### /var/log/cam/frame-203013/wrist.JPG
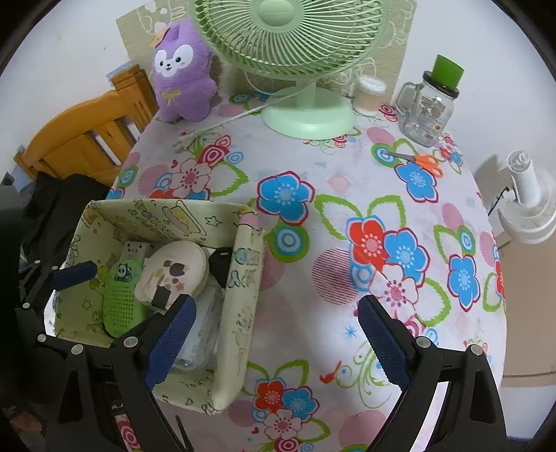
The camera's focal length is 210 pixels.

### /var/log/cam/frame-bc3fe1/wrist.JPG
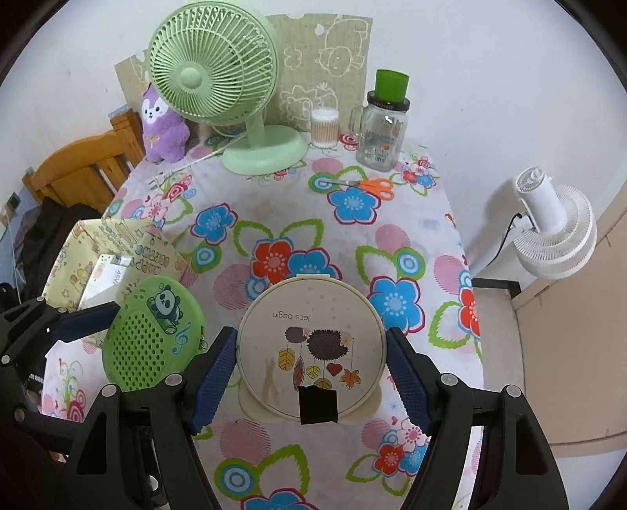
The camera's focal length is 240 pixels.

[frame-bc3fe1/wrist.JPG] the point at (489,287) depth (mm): 1060
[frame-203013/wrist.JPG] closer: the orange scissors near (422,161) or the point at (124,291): point at (124,291)
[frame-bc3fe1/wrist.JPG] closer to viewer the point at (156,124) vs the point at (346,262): point at (346,262)
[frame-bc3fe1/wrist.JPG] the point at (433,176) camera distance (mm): 407
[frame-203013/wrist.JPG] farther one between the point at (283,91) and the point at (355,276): point at (283,91)
